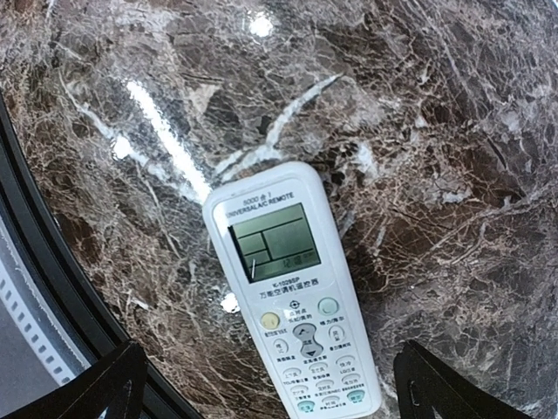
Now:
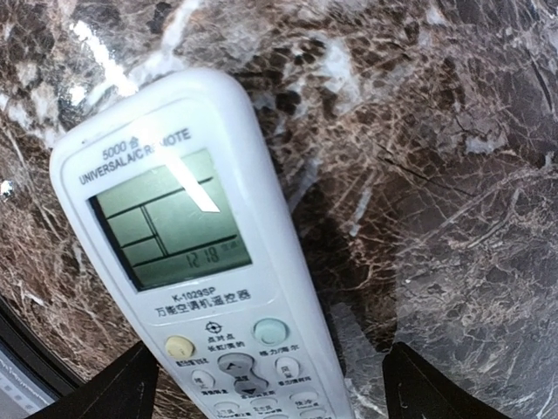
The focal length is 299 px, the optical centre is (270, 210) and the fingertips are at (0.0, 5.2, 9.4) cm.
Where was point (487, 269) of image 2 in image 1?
[469, 280]
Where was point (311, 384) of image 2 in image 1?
[350, 349]
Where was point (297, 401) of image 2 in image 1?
[341, 363]
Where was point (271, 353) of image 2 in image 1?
[327, 323]
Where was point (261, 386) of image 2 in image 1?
[318, 349]
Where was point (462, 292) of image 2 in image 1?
[452, 297]
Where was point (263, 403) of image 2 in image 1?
[318, 366]
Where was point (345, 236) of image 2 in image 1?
[371, 256]
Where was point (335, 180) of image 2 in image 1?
[364, 222]
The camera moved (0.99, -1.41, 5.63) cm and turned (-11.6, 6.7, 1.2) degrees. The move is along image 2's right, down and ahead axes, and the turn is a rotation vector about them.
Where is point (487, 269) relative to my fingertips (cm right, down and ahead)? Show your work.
In image 1: (469, 280)
Lens distortion: significant, but it mostly cancels in the depth
Corrected for the turn = (469, 280) rotated by (11.6, -6.7, -1.2) degrees = (419, 212)
Parallax in x = 419 − 487 = -68 px
Pixels from centre = 419 − 270 = 149 px
Depth = (focal length × move right − pixels from centre × move ahead) ÷ parallax = (299 × 0.99 − 149 × 5.63) ÷ (-68) = (296.01 − 838.87) ÷ (-68) = -542.86 ÷ (-68) = 8.0 cm
Right of the camera ≈ 7.2 cm
Down from the camera ≈ 2.0 cm
Offset = (right, down, depth) − fingertips = (7.2, 2.0, 8.0) − (0.0, 5.2, 9.4) = (7.2, -3.2, -1.4) cm
If I closed now, would that point be between the fingertips? no
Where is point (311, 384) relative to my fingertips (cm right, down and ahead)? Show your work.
In image 1: (350, 349)
Lens distortion: significant, but it mostly cancels in the depth
Corrected for the turn = (350, 349) rotated by (11.6, -6.7, -1.2) degrees = (311, 277)
Parallax in y = 277 − 384 = -107 px
Pixels from centre = 277 − 210 = 67 px
Depth = (focal length × move down − pixels from centre × move ahead) ÷ parallax = (299 × (-1.41) − 67 × 5.63) ÷ (-107) = (-421.59 − 377.21) ÷ (-107) = -798.8 ÷ (-107) = 7.5 cm
Right of the camera ≈ 1.2 cm
Down from the camera ≈ 4.9 cm
Offset = (right, down, depth) − fingertips = (1.2, 4.9, 7.5) − (0.0, 5.2, 9.4) = (1.2, -0.3, -1.9) cm
If I closed now, would that point be between the fingertips? maybe
